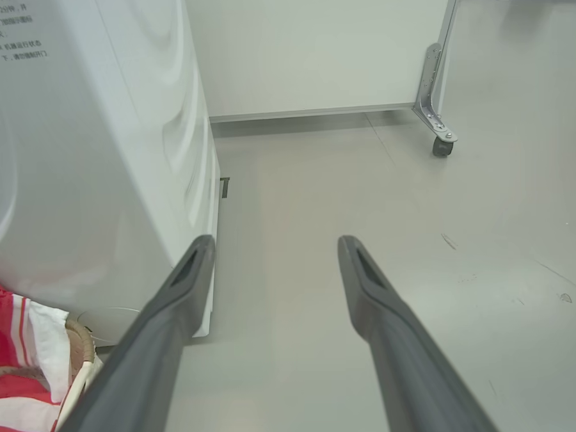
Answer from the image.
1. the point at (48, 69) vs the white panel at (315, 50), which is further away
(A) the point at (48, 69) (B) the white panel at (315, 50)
B
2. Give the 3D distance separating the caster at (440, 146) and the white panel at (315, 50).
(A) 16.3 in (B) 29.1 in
A
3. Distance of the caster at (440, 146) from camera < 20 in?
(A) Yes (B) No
B
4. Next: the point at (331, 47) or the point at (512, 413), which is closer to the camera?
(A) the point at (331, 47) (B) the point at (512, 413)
B
